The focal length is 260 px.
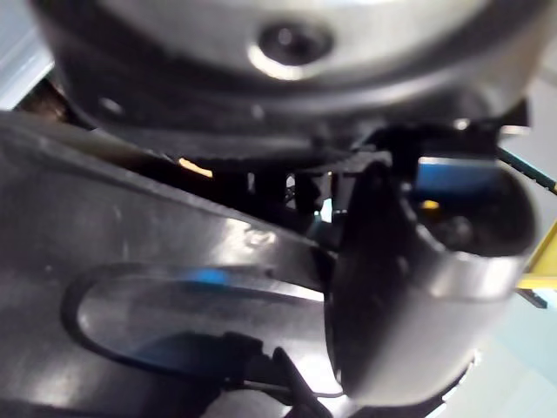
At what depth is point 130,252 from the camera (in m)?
0.089

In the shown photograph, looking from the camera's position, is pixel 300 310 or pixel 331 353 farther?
pixel 300 310

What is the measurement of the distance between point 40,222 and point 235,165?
0.213ft

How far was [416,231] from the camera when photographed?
0.046 metres

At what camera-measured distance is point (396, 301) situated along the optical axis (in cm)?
5.3

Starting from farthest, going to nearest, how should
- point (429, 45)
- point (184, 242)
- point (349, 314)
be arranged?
point (184, 242), point (349, 314), point (429, 45)

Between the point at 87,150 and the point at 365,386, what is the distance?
0.105 m

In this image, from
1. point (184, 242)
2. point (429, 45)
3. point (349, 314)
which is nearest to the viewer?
point (429, 45)

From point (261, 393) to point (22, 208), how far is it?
0.362 feet

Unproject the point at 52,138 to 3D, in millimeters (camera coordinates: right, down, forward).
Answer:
(-71, -25, 77)

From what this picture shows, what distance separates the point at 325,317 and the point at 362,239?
0.143 ft

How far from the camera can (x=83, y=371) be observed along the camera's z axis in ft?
0.316

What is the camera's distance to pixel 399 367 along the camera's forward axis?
6.2cm

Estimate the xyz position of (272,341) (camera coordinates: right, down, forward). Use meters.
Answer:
(-0.007, 0.051, 0.110)

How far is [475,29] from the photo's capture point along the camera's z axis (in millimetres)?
38

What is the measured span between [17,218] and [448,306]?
4.55 inches

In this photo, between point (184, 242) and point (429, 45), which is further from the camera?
point (184, 242)

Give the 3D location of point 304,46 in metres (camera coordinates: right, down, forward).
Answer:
(0.002, -0.028, 0.042)

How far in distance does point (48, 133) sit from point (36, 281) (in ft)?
0.157

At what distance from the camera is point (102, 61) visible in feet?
0.147

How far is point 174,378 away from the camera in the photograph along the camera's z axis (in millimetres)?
109

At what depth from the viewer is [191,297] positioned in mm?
98

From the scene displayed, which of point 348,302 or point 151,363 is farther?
point 151,363
